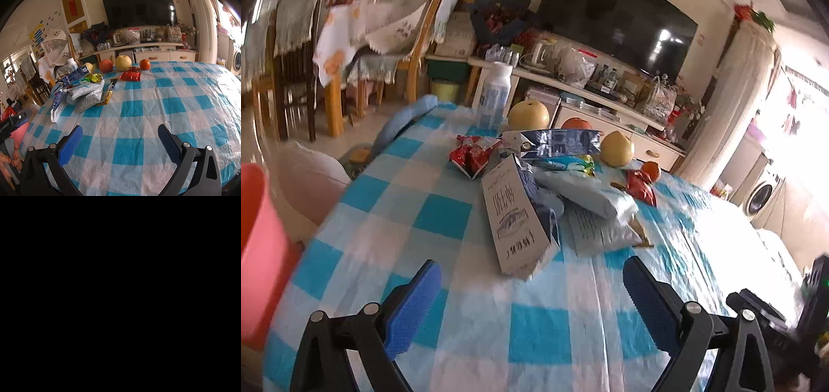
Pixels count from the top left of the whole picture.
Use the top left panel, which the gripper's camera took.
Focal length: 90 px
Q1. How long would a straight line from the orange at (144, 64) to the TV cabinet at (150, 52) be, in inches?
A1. 42.2 inches

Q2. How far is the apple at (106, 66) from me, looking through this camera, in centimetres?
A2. 44.3 centimetres

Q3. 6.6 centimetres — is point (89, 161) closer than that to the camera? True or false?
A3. false

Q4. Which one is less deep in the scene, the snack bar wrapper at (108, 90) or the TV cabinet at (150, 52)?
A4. the snack bar wrapper

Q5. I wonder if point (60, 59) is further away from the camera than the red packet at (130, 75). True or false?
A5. true

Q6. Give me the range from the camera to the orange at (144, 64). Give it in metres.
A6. 0.387 metres

